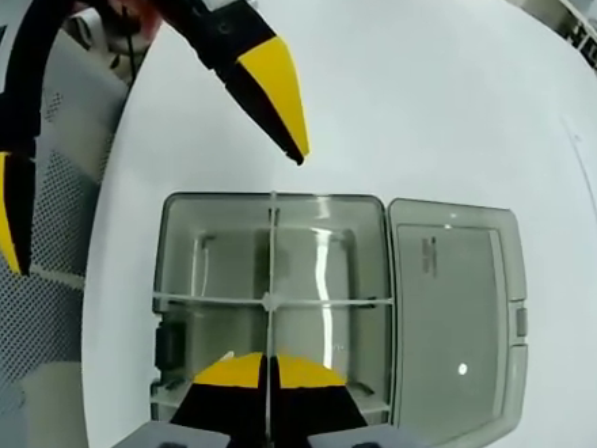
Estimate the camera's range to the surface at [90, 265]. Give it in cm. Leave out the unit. 16.6
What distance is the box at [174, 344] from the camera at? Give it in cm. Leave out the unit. 12.8
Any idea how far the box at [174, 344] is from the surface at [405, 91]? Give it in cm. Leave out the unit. 27.1
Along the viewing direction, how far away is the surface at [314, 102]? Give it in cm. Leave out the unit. 22.2
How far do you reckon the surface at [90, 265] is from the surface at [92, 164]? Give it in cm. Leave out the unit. 9.1
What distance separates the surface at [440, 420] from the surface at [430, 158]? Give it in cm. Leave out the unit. 19.2
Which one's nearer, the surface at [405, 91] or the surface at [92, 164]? surface at [92, 164]
